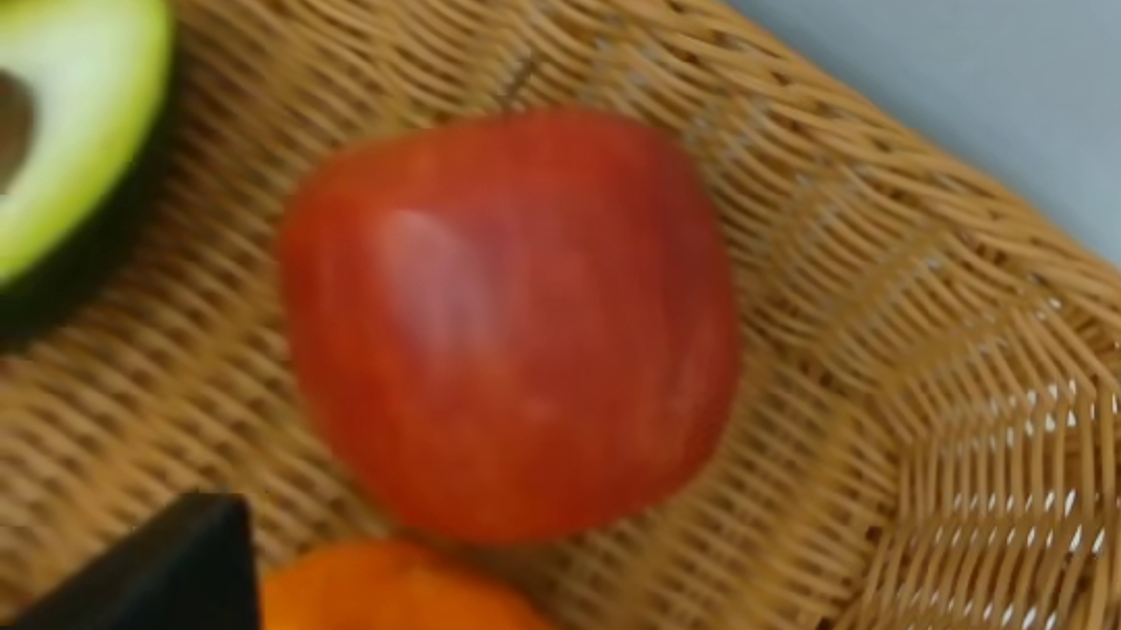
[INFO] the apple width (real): 7 cm.
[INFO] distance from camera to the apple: 19 cm.
